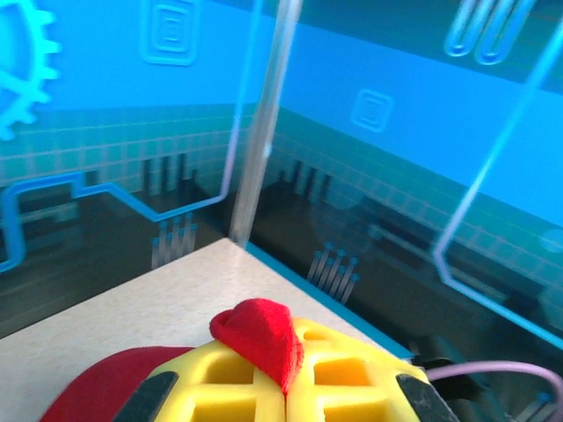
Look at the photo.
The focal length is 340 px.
Depth estimate for pixel (436, 79), please. (Unit: mm) Leave out the unit. -> 619
Depth of pixel (348, 120) from the viewer in mm? Leave out the unit. -> 745
How far does pixel (518, 98) sit from pixel (436, 79) in mm? Leave out the unit. -> 135
